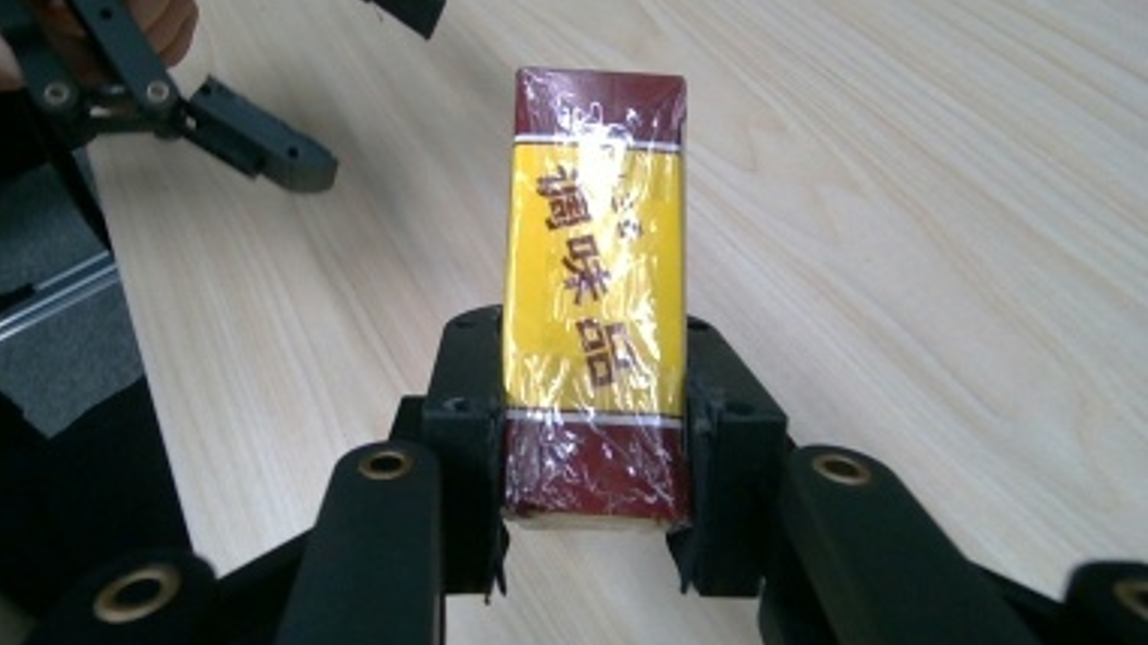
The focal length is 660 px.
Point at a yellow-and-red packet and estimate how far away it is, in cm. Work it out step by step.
Position in the image: (595, 287)
Opposite edges: (596, 73), (596, 519)
Size in the image = 519 - 73 = 446 px
Real size: about 6.2 cm
Distance from the camera = focal length * real size / size in the image = 660 * 6.2 / 446 = 9.2 cm
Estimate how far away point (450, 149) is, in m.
0.281
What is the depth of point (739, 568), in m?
0.078
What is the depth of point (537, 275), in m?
0.089
